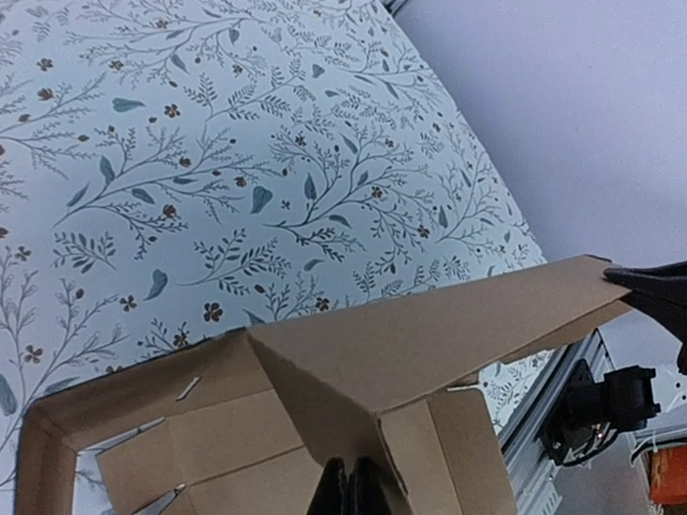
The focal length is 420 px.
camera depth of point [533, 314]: 14.5cm
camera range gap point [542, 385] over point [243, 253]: 17.2cm
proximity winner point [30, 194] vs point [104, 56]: point [30, 194]
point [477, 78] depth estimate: 69.4cm
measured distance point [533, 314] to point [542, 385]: 46.6cm
